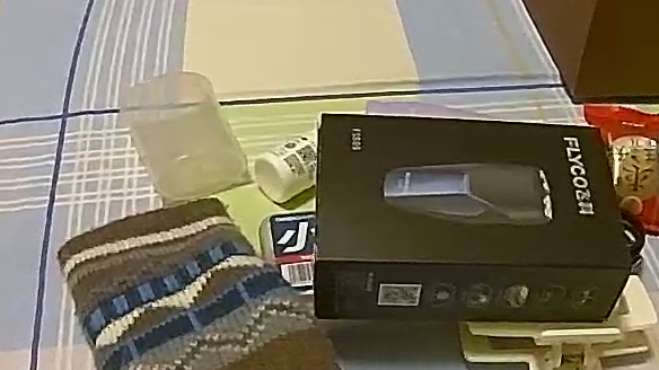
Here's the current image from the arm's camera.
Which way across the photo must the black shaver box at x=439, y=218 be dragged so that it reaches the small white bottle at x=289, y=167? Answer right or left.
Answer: left
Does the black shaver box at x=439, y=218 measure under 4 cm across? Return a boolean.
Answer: False
